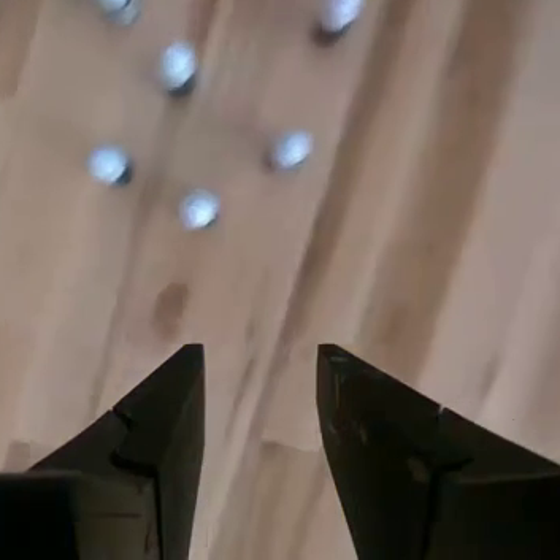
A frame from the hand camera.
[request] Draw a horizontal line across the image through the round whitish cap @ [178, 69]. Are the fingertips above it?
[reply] No
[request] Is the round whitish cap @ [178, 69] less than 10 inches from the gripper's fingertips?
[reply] Yes
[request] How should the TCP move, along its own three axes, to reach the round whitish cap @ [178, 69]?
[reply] Left by 1.2 inches, then up by 2.5 inches, then forward by 6.9 inches
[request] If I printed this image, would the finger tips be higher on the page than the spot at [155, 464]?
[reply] Yes
